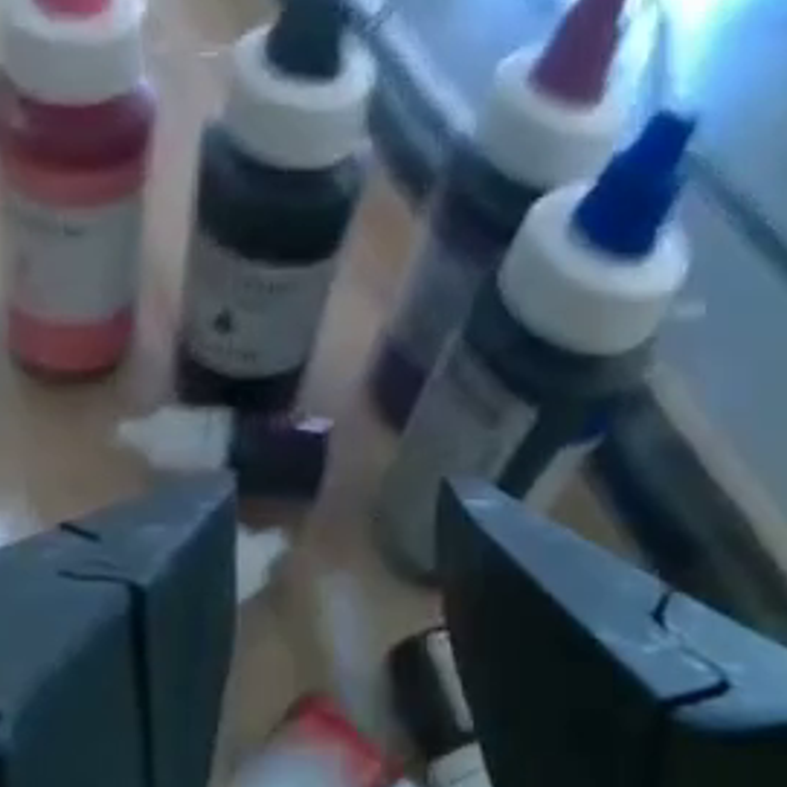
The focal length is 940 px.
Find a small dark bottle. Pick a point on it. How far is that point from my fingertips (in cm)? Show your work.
Where the fingertips would meet: at (351, 511), depth ≈ 10.9 cm
Small dark bottle: at (283, 143), depth ≈ 17.2 cm
Forward = object depth - fingertip depth = 17.2 - 10.9 = 6.3 cm
Right of the fingertips ≈ -0.6 cm
Down from the fingertips ≈ -5.7 cm
Distance = sqrt(forward^2 + right^2 + down^2) = sqrt(6.3^2 + (-0.6)^2 + (-5.7)^2) = 8.5 cm
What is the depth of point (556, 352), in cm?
15.9
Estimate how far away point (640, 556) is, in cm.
23.1
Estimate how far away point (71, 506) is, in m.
0.218
